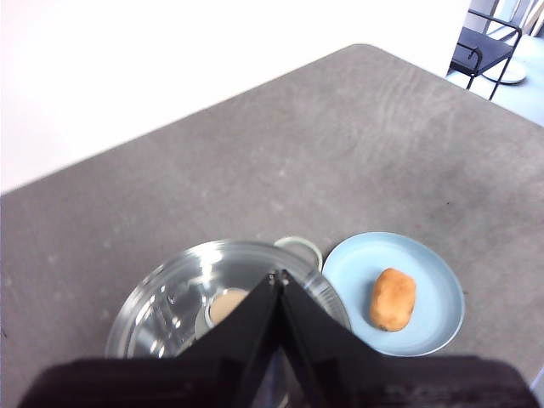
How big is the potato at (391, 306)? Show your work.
Physical size ≈ 8.4 cm
Edge pixels: (385, 330), (400, 271)
Size in the image = sqrt((400 - 385)^2 + (330 - 271)^2) = 61 px
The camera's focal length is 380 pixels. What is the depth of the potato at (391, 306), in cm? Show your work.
Depth = focal length * physical size / size in the image = 380 * 8.4 / 61 = 52.3 cm
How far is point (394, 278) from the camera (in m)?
0.532
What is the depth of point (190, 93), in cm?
86.2
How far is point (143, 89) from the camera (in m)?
0.778
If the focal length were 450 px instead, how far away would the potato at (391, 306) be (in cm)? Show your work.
Depth = focal length * physical size / size in the image = 450 * 8.4 / 61 = 62.0 cm
